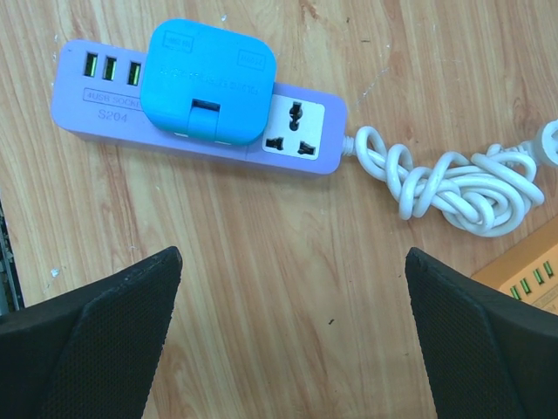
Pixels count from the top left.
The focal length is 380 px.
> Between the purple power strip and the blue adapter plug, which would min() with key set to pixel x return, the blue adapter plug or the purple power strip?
The purple power strip
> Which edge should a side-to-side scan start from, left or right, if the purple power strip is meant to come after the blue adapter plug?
Right
